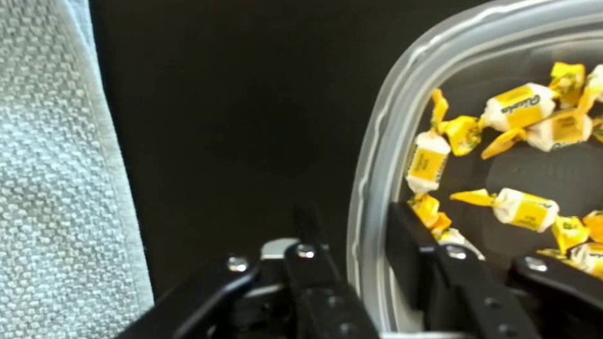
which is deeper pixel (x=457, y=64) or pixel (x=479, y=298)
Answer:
pixel (x=457, y=64)
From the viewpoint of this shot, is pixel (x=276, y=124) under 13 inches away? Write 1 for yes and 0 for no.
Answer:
1
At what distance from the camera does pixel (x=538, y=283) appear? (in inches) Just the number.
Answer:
4.6
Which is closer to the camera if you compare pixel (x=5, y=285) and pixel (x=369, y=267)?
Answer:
pixel (x=369, y=267)
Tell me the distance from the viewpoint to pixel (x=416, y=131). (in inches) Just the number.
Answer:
7.0
